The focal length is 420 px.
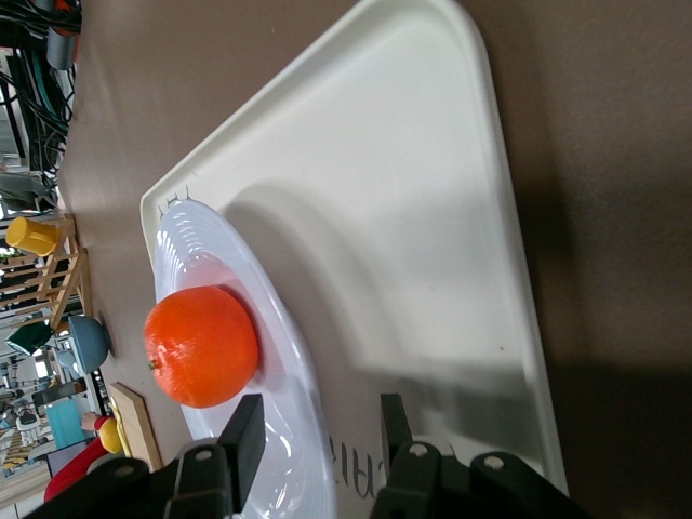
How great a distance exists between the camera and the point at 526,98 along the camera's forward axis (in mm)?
114

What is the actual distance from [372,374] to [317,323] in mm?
42

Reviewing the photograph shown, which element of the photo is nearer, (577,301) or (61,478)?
(577,301)

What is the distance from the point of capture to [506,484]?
99 mm

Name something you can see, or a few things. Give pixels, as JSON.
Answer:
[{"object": "plate", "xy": [280, 373]}]

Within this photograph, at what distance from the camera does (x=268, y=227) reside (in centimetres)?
23.4

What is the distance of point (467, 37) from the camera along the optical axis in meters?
0.114

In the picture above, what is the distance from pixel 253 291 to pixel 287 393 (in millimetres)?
85

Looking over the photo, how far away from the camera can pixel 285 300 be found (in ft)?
0.777

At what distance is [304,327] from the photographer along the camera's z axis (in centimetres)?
22.8

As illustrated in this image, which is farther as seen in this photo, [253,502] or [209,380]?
[253,502]

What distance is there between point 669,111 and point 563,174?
0.026 meters

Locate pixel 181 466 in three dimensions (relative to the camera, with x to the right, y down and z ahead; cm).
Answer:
(-4.4, 5.5, 11.0)

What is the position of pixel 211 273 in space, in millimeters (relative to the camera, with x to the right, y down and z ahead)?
(-89, 8, 270)

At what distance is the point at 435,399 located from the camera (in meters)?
0.161

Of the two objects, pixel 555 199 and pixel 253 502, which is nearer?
pixel 555 199

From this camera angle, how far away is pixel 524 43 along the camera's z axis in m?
0.111

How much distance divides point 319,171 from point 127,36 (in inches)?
12.14
